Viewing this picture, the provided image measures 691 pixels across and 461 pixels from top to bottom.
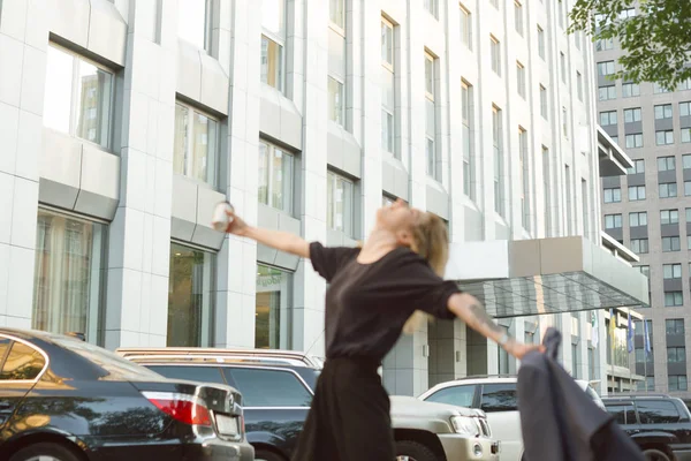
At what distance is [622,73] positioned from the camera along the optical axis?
20.7m

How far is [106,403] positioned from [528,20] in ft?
132

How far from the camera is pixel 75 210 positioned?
17281 millimetres

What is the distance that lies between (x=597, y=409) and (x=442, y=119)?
2989 centimetres

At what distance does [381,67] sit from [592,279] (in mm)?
8578

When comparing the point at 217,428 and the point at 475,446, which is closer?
the point at 217,428

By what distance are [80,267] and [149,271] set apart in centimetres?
131

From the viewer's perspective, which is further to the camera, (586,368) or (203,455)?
(586,368)

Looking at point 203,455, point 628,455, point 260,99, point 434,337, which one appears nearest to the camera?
point 628,455

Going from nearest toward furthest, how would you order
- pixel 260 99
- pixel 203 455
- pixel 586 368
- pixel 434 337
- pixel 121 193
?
1. pixel 203 455
2. pixel 121 193
3. pixel 260 99
4. pixel 434 337
5. pixel 586 368

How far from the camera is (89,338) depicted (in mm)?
17469

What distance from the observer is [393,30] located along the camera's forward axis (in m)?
31.3

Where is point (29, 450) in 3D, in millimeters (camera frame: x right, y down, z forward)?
(-2159, 1498, 7016)

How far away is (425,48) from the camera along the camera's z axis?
3347cm

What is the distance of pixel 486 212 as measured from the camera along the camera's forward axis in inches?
1443

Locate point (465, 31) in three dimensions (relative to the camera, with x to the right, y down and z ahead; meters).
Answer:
(4.43, -7.32, 37.84)

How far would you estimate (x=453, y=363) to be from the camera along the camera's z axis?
3369 cm

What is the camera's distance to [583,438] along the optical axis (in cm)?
428

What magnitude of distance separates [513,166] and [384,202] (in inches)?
496

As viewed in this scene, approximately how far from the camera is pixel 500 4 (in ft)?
137

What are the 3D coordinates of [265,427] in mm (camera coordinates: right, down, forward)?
(-768, 1883, 9852)

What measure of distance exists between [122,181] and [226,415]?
35.6ft
